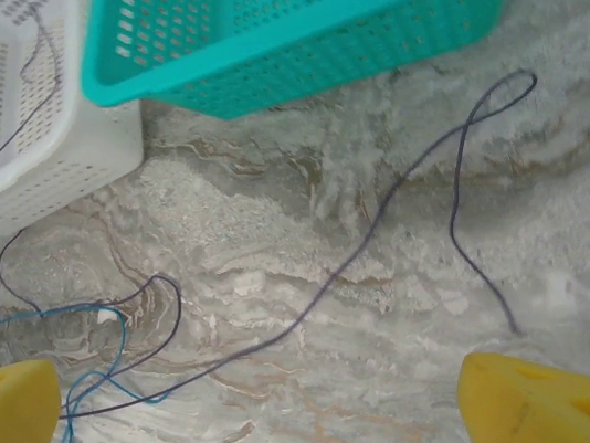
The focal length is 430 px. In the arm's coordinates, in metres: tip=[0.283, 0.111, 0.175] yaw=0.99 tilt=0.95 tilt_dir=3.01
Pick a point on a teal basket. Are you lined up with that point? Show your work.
Teal basket: pixel (326, 3)
Spot straight below the gripper: (418, 379)
Gap right in the picture ≈ 0.009 m (measured parallel to the ground, though from here the point appears left of the landing spot)
Gap up in the picture ≈ 0.147 m
Picture right, in the arm's axes = (cos(yaw), sin(yaw)) = (cos(0.99), sin(0.99)) = (0.549, 0.836)
Picture up, in the arm's axes = (-sin(yaw), cos(yaw)) = (-0.836, 0.549)
Move = gap right * picture right + gap up * picture up = 0.009 * (0.549, 0.836) + 0.147 * (-0.836, 0.549) = (-0.118, 0.088) m
New position = tip + move = (0.283, 0.111) + (-0.118, 0.088) = (0.165, 0.199) m
Length of the move = sqrt((-0.118)^2 + 0.088^2) = 0.147 m
Lined up (within 0.02 m)? 0.147 >= 0.02, so no
